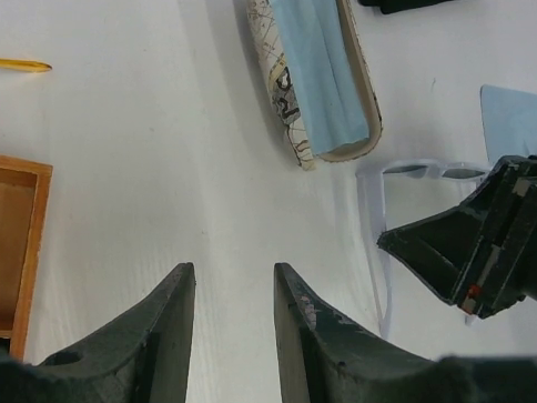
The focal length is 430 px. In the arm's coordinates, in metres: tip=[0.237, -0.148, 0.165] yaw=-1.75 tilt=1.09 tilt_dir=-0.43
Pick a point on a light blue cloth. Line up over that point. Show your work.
Light blue cloth: at (304, 9)
Going straight down, the gripper lands at: (133, 276)
Error right in the image ≈ 0.123 m
Error up in the image ≈ 0.210 m
Image right, in the arm's axes = (cos(yaw), sin(yaw)) = (cos(-1.75), sin(-1.75)) = (-0.178, -0.984)
Image up, in the arm's axes = (-sin(yaw), cos(yaw)) = (0.984, -0.178)
Move = error right × image right + error up × image up = 0.123 × (-0.178, -0.984) + 0.210 × (0.984, -0.178) = (0.185, -0.158) m
Target = tip + move = (0.237, -0.148) + (0.185, -0.158) = (0.422, -0.306) m
Length of the move = √(0.185² + (-0.158)²) = 0.243 m
Lined up to begin with (within 0.02 m)? 0.243 ≥ 0.02, so no
